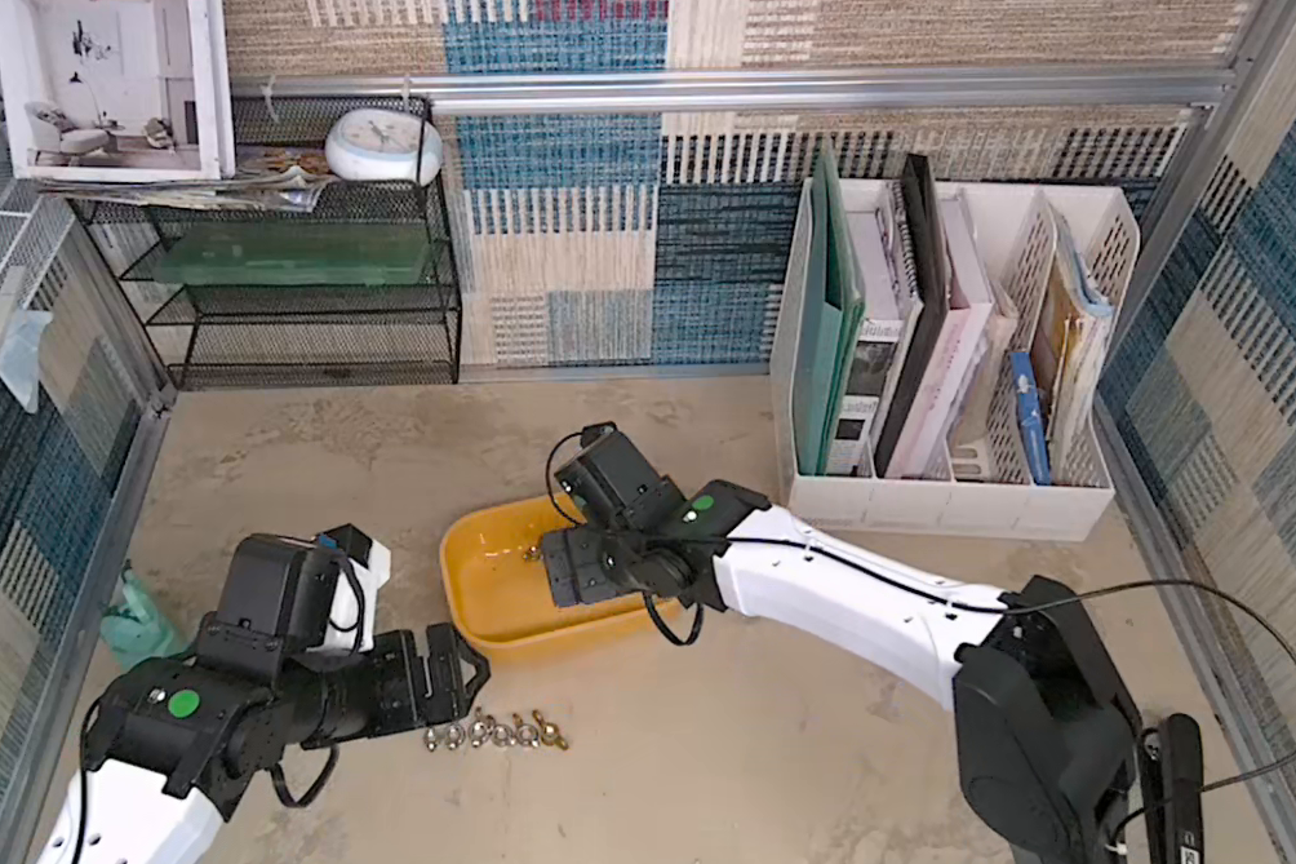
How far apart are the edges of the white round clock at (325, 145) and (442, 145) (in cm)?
10.5
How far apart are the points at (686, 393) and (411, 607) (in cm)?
44.5
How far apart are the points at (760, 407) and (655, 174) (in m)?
0.318
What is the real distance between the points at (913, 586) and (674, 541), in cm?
16.8
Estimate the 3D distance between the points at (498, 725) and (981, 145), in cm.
78.3
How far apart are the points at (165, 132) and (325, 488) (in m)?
0.457
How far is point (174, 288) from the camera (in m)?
1.136
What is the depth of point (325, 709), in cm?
60.7
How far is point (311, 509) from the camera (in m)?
1.110
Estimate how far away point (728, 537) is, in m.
0.647
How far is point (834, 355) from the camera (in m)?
0.885
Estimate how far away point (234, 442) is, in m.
1.168
